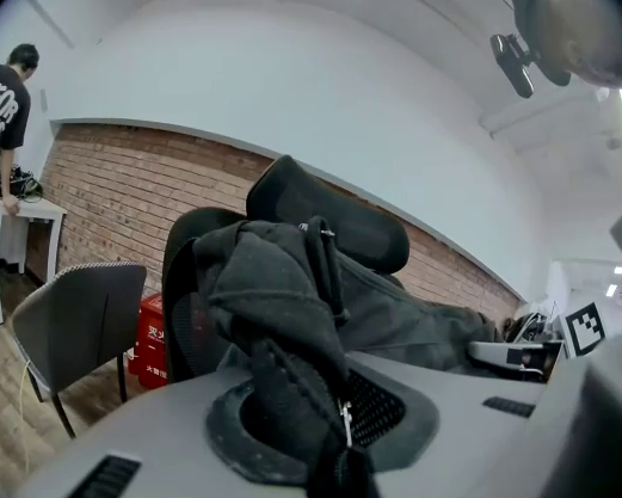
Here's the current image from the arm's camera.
Q1. Depth of pixel x=151, y=333 minus depth of the bag near x=288, y=282, in inches?
A1. Just about 21.6 inches.

Q2. Taking depth into account, what's the distance between pixel x=313, y=333 and the bag near x=288, y=282, in inches?
A2. 1.1 inches

Q3. Find the distance between pixel x=313, y=333 and the camera. (in inches)
A3. Depth: 3.0 inches.

Q4. From this vantage point, how far off is pixel x=398, y=217, in inches?
A4. Maybe 41.6 inches.

Q5. Depth reading at pixel x=404, y=110, in inches?
A5. Around 37.7 inches.

Q6. Tell me if pixel x=353, y=194 is nearer to the camera than 30 inches.
A6. no

Q7. From the camera's point of view, is pixel x=412, y=290 more than 60 inches away?
A7. no

